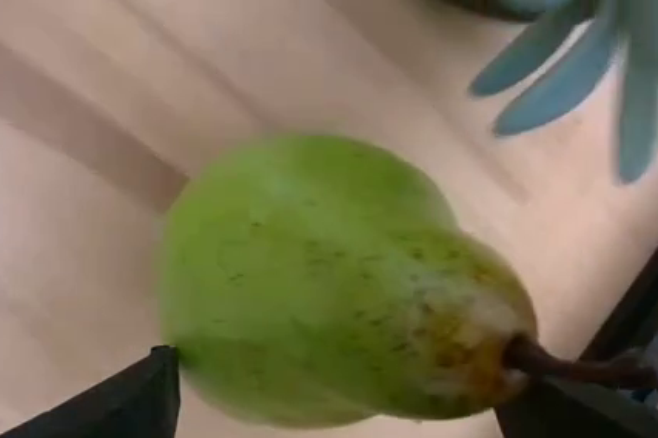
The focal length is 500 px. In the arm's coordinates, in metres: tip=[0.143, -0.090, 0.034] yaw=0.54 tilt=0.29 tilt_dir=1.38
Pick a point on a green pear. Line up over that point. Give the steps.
Green pear: pixel (330, 286)
Spot straight below the gripper: (344, 366)
Offset right in the image ≈ -0.009 m
Offset up in the image ≈ 0.020 m
Image right, in the arm's axes = (cos(yaw), sin(yaw)) = (cos(0.54), sin(0.54)) = (0.858, 0.514)
Image up, in the arm's axes = (-sin(yaw), cos(yaw)) = (-0.514, 0.858)
Move = offset right × image right + offset up × image up = -0.009 × (0.858, 0.514) + 0.020 × (-0.514, 0.858) = (-0.018, 0.013) m
Target = tip + move = (0.143, -0.090) + (-0.018, 0.013) = (0.125, -0.077) m
Distance to move = √((-0.018)² + 0.013²) = 0.022 m
Lined up to begin with (within 0.02 m)? 0.022 ≥ 0.02, so no
